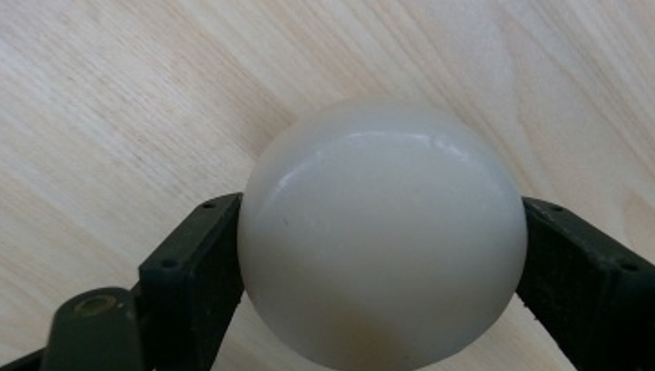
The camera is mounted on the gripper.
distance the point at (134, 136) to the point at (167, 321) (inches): 3.3
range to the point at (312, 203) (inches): 2.8
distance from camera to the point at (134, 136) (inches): 5.2
